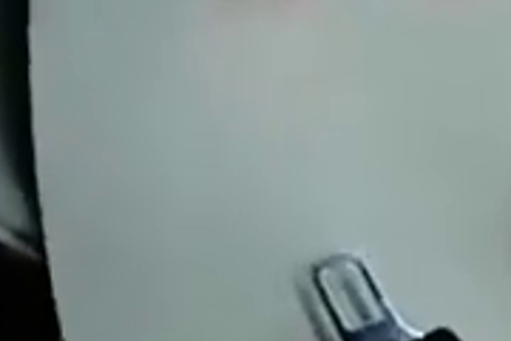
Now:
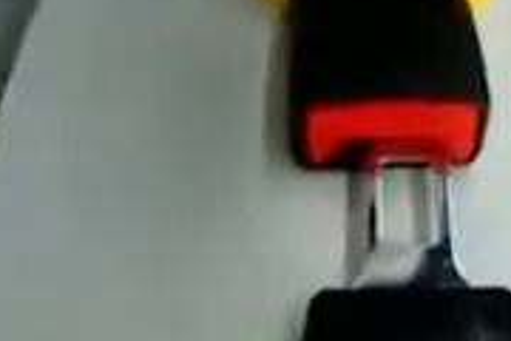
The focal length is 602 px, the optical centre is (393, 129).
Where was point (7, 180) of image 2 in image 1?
[52, 26]
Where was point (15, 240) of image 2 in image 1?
[68, 47]
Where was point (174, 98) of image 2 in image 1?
out of view
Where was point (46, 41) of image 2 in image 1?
out of view
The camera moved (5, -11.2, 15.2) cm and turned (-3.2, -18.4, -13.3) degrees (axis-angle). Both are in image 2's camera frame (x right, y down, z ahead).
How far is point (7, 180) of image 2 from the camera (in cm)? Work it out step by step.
Match in image 1: (52, 26)
Lens distortion: too large to triangulate
Estimated depth ~ 15.1 cm
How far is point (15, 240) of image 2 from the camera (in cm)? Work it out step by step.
Match in image 1: (68, 47)
Lens distortion: too large to triangulate
Estimated depth ~ 14.1 cm
